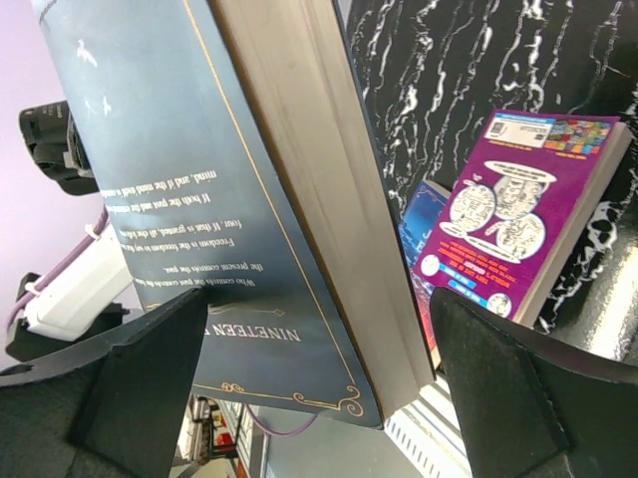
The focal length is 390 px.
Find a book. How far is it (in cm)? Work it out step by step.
Location: (534, 178)
Edges: (464, 169), (581, 230)
Span in pixels = √((581 - 464)² + (230 - 169)²) = 132 px
Physical span ≈ 13.1 cm
Distance = focal length · physical span / span in pixels = 390 · 13.1 / 132 = 38.7 cm
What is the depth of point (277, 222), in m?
0.12
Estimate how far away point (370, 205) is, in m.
0.12
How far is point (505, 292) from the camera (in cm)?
34.9
